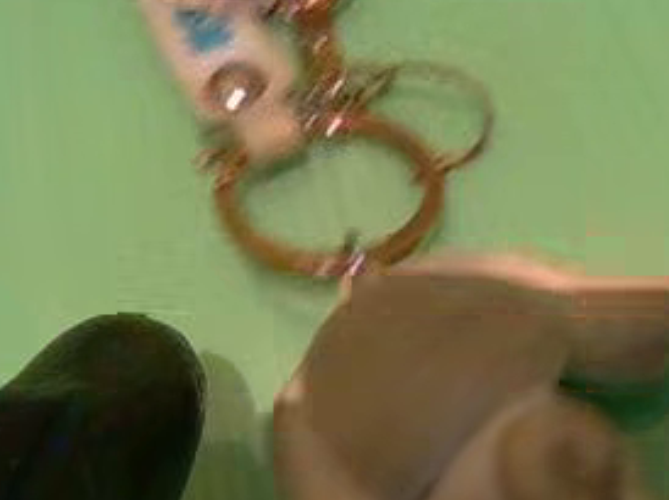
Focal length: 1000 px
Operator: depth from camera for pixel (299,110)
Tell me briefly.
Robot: Pixel (299,110) sits about 12.8 cm away.
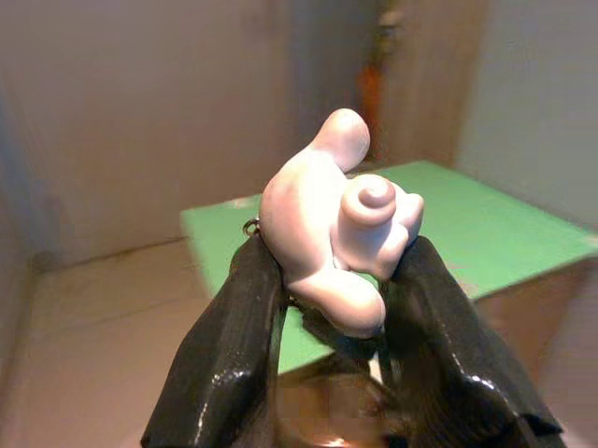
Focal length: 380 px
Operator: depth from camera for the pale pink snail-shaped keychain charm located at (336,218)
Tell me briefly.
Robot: The pale pink snail-shaped keychain charm located at (336,218) sits about 8.0 cm away.
